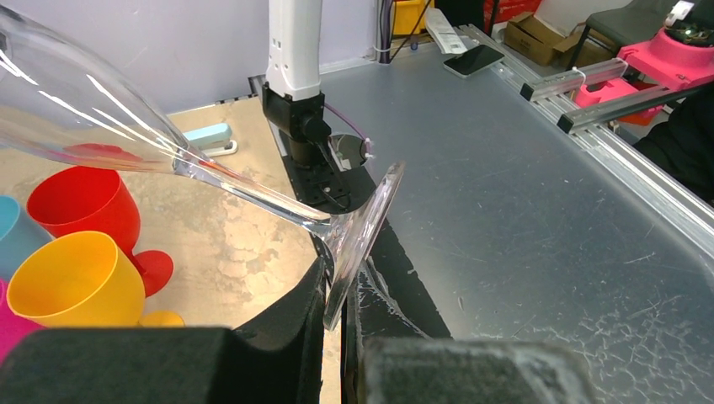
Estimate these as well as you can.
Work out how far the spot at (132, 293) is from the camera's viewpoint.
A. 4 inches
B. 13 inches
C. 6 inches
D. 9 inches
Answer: B.
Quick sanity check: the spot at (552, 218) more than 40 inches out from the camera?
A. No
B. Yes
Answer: A.
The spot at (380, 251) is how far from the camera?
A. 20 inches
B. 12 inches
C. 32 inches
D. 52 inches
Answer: A.
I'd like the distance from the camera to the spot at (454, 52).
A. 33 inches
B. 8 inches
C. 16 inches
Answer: A.
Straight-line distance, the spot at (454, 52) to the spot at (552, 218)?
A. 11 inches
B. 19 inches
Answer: B.
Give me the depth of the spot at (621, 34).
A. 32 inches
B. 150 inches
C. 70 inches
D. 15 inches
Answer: C.
